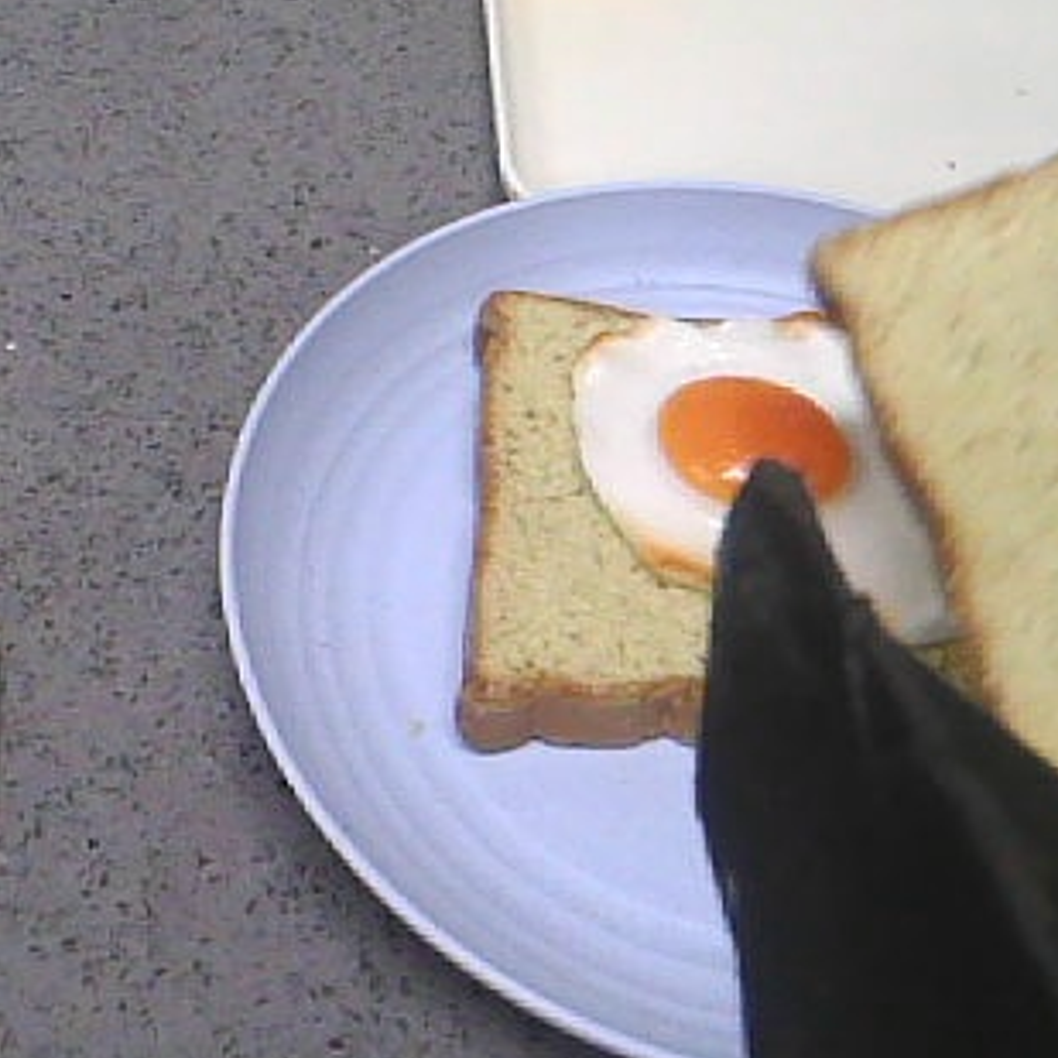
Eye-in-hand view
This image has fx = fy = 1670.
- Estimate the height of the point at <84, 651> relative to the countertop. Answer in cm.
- It's 0.0 cm up.
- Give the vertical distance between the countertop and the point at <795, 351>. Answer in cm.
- Its height is 3.1 cm.
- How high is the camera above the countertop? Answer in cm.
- It's 30.6 cm up.
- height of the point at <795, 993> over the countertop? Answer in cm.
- It's 20.5 cm up.
